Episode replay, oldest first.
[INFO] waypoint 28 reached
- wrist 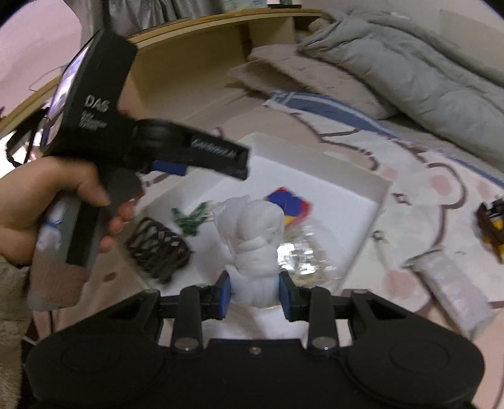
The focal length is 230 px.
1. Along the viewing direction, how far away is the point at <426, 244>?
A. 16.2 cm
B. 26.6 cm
B. 26.6 cm
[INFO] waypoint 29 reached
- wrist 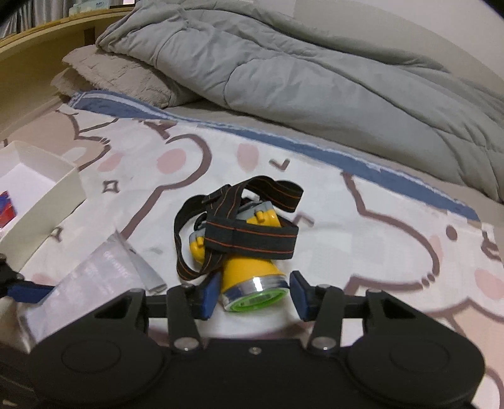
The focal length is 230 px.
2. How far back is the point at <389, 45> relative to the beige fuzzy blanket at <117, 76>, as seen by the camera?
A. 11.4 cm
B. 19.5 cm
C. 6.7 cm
A. 11.4 cm
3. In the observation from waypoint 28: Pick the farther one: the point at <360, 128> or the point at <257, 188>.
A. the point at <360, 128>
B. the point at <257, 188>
A. the point at <360, 128>
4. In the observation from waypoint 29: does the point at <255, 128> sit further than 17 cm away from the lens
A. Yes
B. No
A. Yes
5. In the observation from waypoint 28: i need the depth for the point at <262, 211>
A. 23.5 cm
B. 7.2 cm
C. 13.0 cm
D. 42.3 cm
C. 13.0 cm
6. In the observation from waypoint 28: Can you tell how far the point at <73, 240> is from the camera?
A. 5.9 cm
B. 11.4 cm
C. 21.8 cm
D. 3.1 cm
B. 11.4 cm
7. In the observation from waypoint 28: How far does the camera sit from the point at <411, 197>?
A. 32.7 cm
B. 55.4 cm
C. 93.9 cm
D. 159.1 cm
A. 32.7 cm
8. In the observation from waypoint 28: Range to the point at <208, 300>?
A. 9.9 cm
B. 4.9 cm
A. 9.9 cm
